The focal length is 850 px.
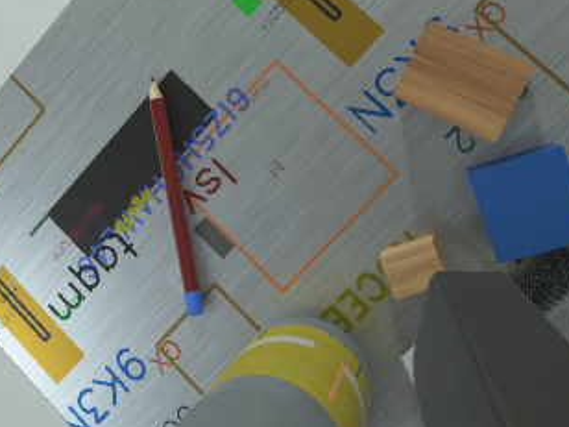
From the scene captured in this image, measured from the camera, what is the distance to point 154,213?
442mm

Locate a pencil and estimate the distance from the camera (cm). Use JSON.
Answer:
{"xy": [174, 202], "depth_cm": 43.1}

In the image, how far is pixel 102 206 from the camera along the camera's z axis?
0.45 meters

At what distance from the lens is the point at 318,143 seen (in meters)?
0.42

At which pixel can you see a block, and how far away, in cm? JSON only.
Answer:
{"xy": [462, 80], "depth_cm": 36.7}

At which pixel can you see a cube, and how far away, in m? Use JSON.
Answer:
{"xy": [531, 202], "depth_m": 0.367}

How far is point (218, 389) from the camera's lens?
333mm

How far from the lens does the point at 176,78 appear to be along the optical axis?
430mm
